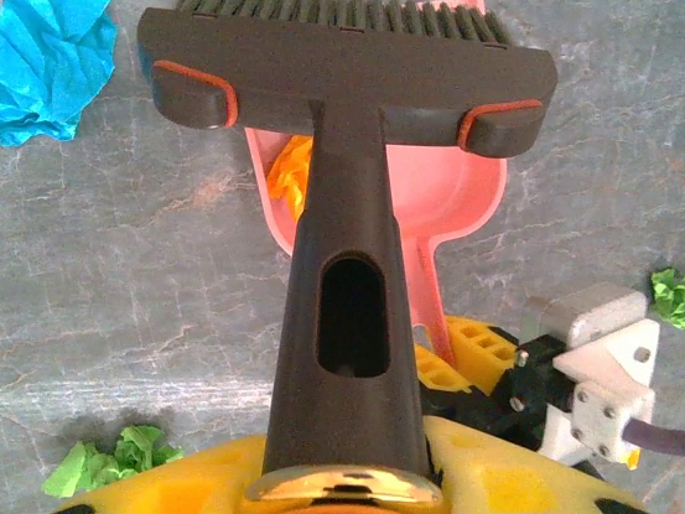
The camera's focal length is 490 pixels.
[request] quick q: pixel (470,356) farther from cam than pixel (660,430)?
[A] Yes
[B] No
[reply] [A] Yes
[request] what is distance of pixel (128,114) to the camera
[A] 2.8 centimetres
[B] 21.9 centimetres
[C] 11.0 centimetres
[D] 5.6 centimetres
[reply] [B] 21.9 centimetres
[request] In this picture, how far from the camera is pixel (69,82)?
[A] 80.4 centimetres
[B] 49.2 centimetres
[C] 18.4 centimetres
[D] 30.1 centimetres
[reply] [C] 18.4 centimetres
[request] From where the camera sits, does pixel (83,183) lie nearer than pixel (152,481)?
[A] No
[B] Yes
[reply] [A] No
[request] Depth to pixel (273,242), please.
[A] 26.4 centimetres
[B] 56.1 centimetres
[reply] [A] 26.4 centimetres
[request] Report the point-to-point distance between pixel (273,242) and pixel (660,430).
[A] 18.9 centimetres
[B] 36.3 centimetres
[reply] [A] 18.9 centimetres
